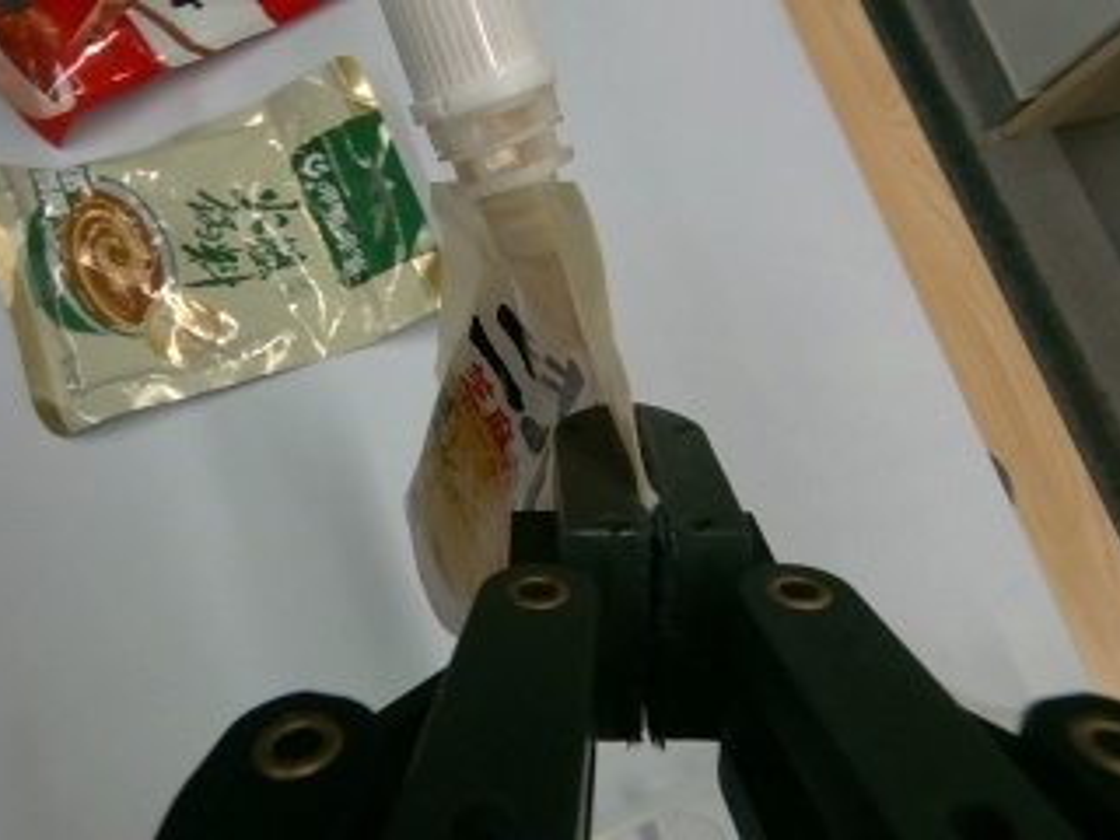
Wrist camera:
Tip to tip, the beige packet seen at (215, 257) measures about 172 millimeters.
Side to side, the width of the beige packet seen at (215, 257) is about 113 millimeters.
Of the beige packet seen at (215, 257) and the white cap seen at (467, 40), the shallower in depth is the white cap.
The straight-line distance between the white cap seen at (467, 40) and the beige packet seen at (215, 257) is 277 millimeters.
